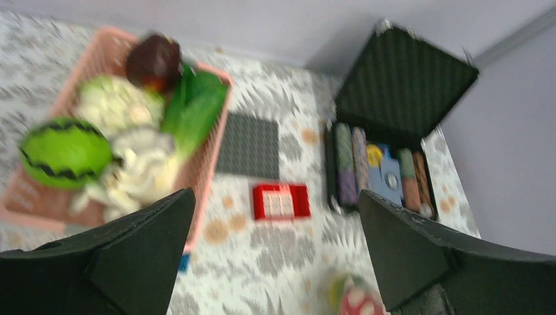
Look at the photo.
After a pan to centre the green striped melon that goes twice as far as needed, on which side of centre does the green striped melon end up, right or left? Right.
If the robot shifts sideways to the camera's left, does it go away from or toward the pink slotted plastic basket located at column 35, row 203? Toward.
